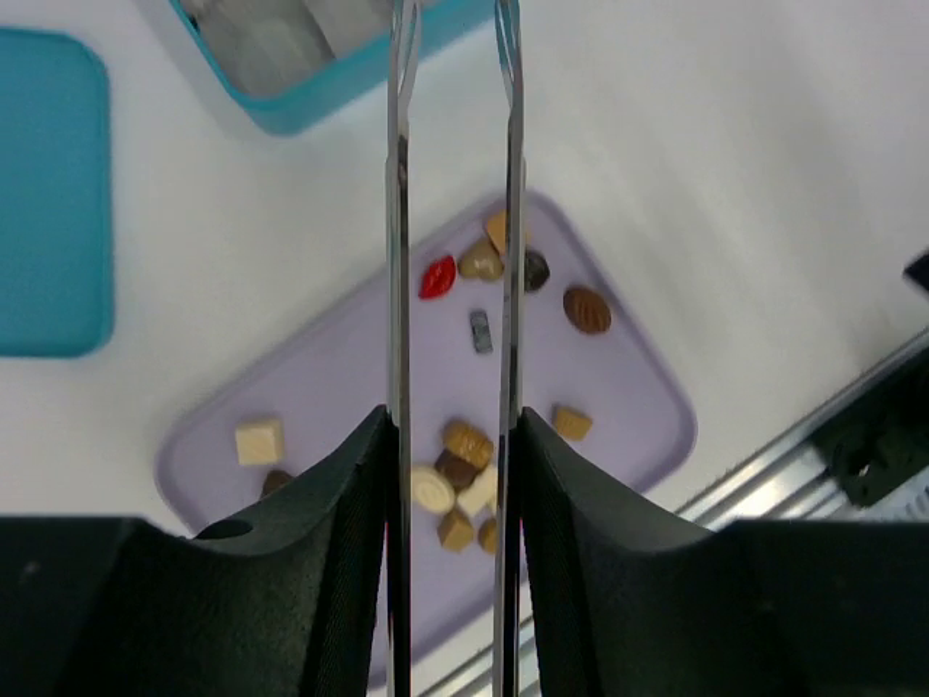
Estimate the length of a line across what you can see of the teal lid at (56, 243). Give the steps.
True size ≈ 18.5 cm
Edge pixels: (56, 35), (56, 356)
Size in the image = 356 - 35 = 321 px
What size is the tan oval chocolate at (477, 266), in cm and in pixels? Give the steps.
True size ≈ 2.6 cm
Edge pixels: (462, 277), (497, 253)
Size in the image = sqrt((497 - 462)^2 + (277 - 253)^2) = 42 px
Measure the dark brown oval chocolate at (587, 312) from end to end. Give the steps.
True size ≈ 2.9 cm
Edge pixels: (587, 288), (587, 333)
Size in the image = 333 - 288 = 45 px
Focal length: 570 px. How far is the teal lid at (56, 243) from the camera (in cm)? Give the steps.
Distance from the camera = focal length * true size / size in the image = 570 * 18.5 / 321 = 32.9 cm
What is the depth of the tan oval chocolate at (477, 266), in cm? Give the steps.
Distance from the camera = focal length * true size / size in the image = 570 * 2.6 / 42 = 35.3 cm
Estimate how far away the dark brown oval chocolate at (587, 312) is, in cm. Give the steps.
Distance from the camera = focal length * true size / size in the image = 570 * 2.9 / 45 = 36.7 cm
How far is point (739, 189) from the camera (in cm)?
38.0
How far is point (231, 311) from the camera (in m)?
0.35
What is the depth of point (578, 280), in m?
0.37
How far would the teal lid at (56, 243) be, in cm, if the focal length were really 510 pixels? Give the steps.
Distance from the camera = focal length * true size / size in the image = 510 * 18.5 / 321 = 29.4 cm
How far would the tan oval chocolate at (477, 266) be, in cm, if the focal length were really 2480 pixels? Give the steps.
Distance from the camera = focal length * true size / size in the image = 2480 * 2.6 / 42 = 153.5 cm
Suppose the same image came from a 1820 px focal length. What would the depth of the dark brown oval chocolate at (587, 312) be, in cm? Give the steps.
Distance from the camera = focal length * true size / size in the image = 1820 * 2.9 / 45 = 117.3 cm
